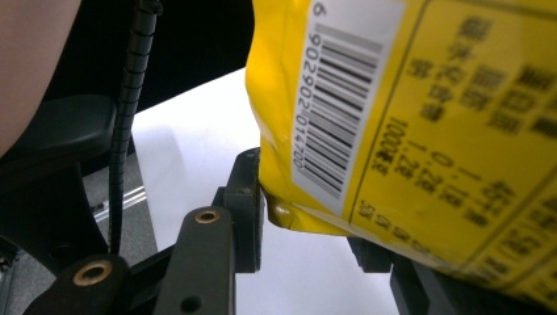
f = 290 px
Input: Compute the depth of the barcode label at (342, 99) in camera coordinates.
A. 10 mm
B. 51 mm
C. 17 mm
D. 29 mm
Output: B
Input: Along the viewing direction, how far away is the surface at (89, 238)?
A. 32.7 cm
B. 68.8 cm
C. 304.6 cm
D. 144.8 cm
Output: A
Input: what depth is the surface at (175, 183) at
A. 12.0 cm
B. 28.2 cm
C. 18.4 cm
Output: B
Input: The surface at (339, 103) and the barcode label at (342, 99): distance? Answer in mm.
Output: 1 mm
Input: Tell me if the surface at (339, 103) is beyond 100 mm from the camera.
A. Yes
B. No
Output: B
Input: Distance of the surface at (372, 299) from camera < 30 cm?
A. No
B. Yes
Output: B
